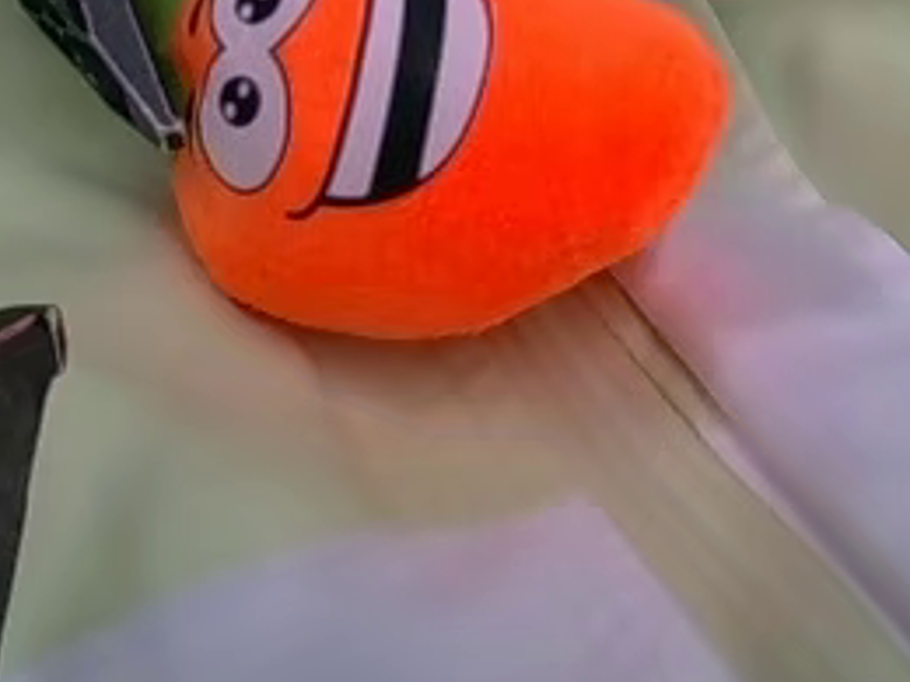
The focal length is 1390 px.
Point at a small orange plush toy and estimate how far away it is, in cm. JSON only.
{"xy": [446, 120], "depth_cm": 17.2}
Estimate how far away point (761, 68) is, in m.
0.235
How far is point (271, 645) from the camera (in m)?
0.158
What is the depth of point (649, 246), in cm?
20.1
